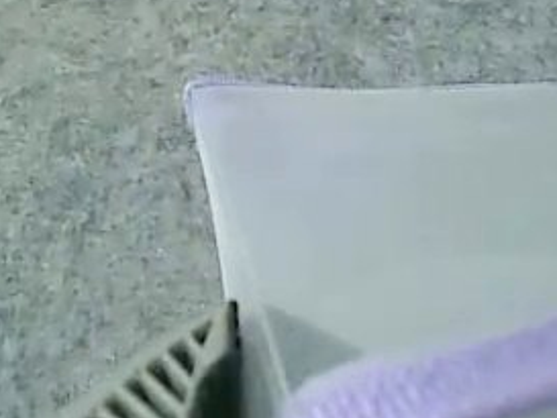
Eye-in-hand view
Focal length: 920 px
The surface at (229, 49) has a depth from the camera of 308 mm.
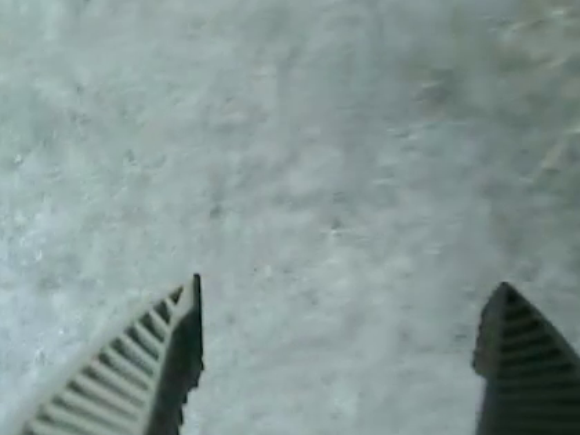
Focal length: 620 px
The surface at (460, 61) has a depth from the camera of 214 mm.
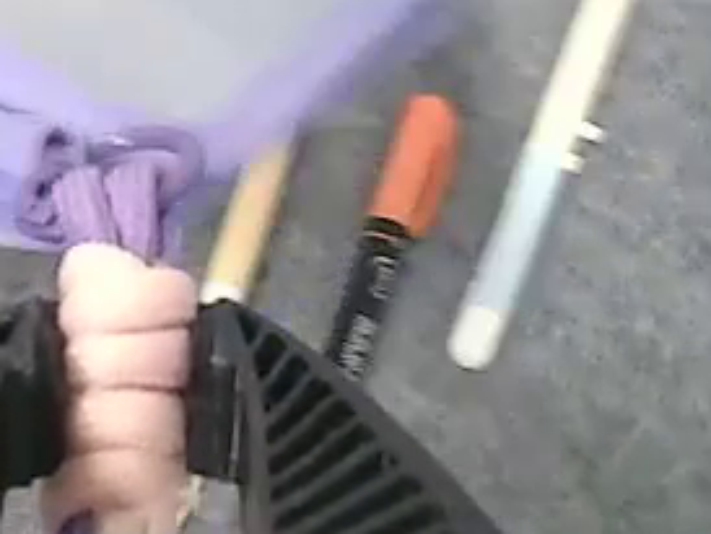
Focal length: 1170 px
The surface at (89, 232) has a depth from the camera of 135 mm.
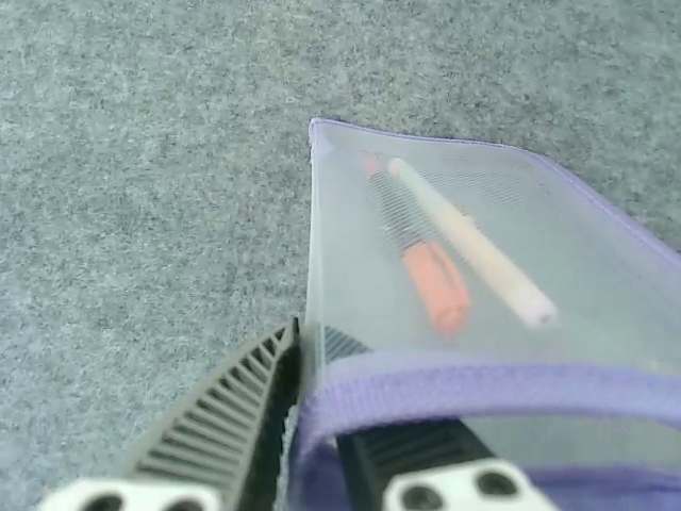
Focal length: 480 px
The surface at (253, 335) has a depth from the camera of 260 mm.
